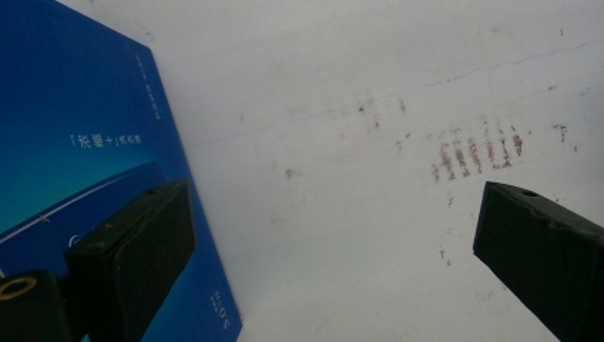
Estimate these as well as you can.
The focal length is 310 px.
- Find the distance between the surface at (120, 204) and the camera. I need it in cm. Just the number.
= 15.9
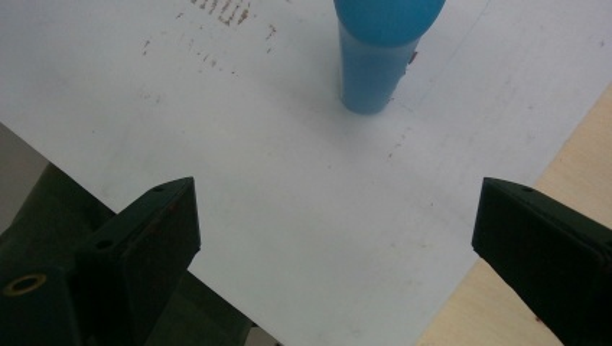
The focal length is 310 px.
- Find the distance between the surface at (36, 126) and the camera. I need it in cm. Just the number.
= 33.8
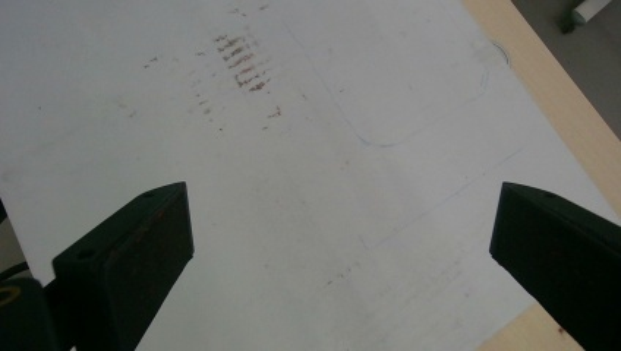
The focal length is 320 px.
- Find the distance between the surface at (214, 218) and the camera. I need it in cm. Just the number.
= 28.2
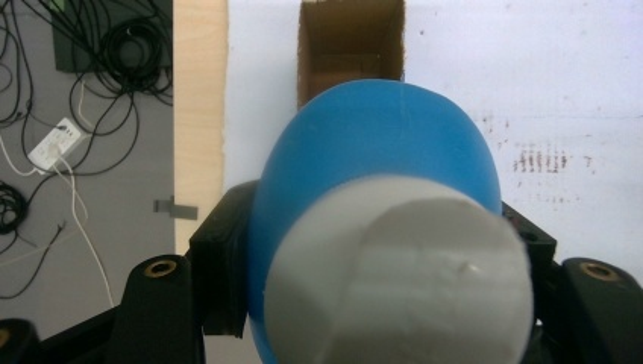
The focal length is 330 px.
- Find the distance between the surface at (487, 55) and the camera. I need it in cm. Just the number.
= 45.5
